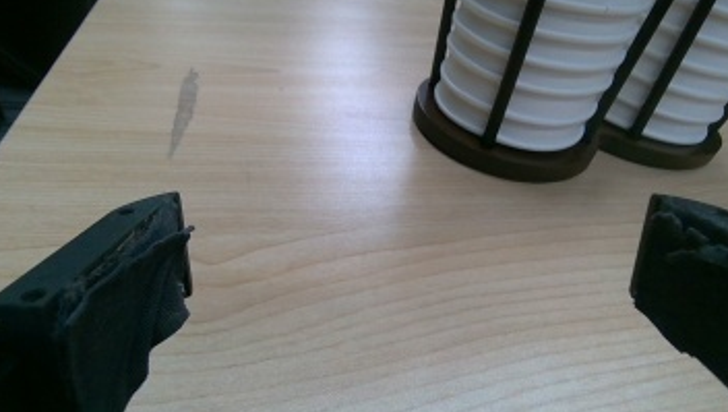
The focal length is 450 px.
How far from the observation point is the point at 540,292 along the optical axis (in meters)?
0.177

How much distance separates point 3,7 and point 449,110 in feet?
4.569

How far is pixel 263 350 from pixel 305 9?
0.329m

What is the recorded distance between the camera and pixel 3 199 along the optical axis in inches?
6.84

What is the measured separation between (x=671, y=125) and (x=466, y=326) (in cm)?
19.4

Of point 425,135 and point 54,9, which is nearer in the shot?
point 425,135

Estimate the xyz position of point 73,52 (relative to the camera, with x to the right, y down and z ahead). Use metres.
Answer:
(-0.178, -0.094, 0.272)

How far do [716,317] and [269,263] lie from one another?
0.133 meters

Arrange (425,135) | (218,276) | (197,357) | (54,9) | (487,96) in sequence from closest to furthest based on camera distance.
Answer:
(197,357)
(218,276)
(487,96)
(425,135)
(54,9)

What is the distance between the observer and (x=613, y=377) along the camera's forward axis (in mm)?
152

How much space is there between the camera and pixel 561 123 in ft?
0.730

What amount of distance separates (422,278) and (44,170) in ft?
0.543

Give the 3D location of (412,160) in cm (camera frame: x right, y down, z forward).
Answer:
(2.5, -2.4, 23.5)

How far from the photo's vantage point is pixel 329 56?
1.050 ft

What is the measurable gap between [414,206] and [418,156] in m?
0.042

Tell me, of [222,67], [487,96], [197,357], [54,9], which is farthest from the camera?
[54,9]

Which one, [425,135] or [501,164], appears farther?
[425,135]

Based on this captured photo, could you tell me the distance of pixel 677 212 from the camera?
0.081 m

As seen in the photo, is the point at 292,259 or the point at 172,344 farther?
the point at 292,259

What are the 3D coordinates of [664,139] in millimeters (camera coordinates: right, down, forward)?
(178, -39, 263)

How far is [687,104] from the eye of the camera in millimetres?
249

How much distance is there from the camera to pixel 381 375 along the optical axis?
5.55 inches

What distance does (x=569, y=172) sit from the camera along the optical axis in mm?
239
